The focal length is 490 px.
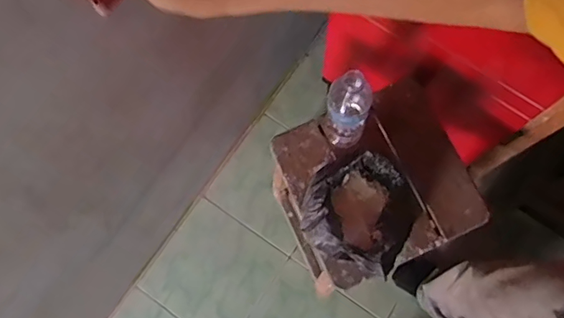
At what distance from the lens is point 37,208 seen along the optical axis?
0.706 m

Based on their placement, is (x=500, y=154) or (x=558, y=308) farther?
(x=500, y=154)

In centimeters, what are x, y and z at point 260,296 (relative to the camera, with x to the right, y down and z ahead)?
(-5.8, 37.1, 132.2)

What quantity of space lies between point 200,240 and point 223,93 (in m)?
0.424

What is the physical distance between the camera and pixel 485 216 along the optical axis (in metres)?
0.825

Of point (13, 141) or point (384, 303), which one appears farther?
point (384, 303)

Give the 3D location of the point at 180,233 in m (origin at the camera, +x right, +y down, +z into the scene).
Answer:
(-0.282, 0.207, 1.363)

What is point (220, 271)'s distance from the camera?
1.345 m

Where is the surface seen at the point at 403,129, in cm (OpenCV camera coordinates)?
(21.6, -5.3, 87.1)

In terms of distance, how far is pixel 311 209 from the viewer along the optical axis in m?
0.779

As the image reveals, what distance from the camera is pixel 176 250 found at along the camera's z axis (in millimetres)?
1355

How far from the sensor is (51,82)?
0.603 m

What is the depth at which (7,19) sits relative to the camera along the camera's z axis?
1.661 feet

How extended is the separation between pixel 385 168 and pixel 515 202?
0.625 meters

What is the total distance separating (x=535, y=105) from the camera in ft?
2.684

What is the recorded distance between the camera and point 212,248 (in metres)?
1.361

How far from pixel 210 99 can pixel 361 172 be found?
54.0 cm

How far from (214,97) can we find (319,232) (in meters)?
0.566

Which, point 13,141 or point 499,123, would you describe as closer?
point 13,141

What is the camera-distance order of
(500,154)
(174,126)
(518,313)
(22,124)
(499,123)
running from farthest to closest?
1. (174,126)
2. (500,154)
3. (499,123)
4. (518,313)
5. (22,124)

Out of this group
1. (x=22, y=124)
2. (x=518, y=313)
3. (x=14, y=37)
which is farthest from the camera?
(x=518, y=313)

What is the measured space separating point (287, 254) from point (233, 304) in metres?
0.197

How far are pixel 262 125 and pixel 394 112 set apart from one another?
1.972ft
